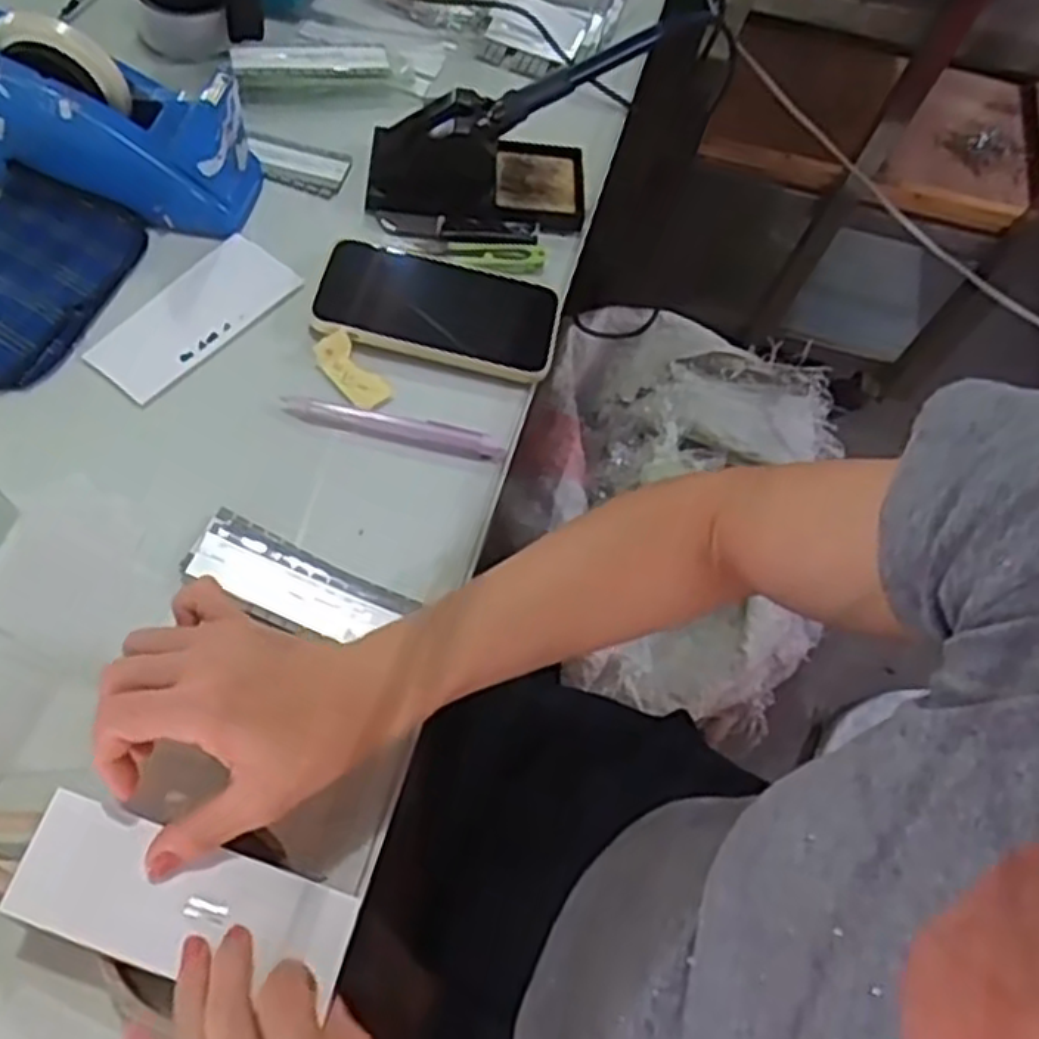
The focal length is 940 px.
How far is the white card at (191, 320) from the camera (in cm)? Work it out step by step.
Edges: (111, 384), (272, 256)
Real size parallel to the image plane ≈ 13.6 cm
Size in the image = sqrt((272 - 111)^2 + (384 - 256)^2) = 206 px
Depth = focal length * real size / size in the image = 940 * 13.6 / 206 = 62.1 cm
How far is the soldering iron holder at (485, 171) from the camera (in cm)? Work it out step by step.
Edges: (368, 166), (582, 166)
Real size parallel to the image plane ≈ 15.2 cm
Size in the image = 582 - 368 = 214 px
Depth = focal length * real size / size in the image = 940 * 15.2 / 214 = 66.8 cm
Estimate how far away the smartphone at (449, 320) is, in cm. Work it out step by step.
Edges: (319, 282), (555, 338)
Real size parallel to the image plane ≈ 16.3 cm
Size in the image = sqrt((555 - 319)^2 + (338 - 282)^2) = 243 px
Depth = focal length * real size / size in the image = 940 * 16.3 / 243 = 63.1 cm
